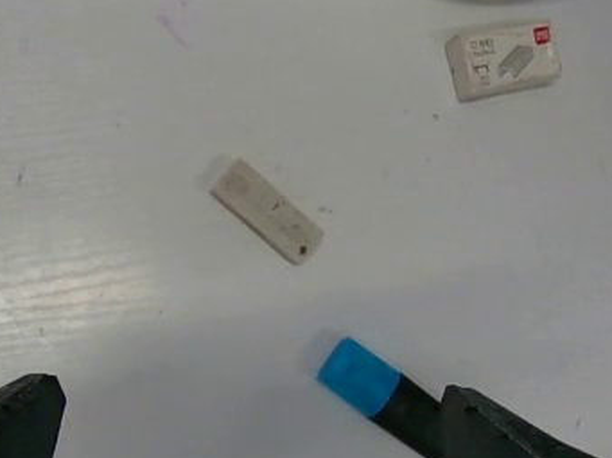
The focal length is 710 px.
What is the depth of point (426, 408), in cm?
34.3
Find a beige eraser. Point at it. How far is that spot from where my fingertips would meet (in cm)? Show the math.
Where the fingertips would meet: at (246, 396), depth ≈ 14.9 cm
Beige eraser: at (241, 189), depth ≈ 32.7 cm
Ahead = object depth − fingertip depth = 32.7 − 14.9 = 17.8 cm
Right of the fingertips ≈ -0.9 cm
Down from the fingertips ≈ -7.6 cm
Straight-line distance = √(ahead² + right² + down²) = √(17.8² + (-0.9)² + (-7.6)²) = 19.4 cm
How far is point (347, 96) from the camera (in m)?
0.350
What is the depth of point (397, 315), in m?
0.354
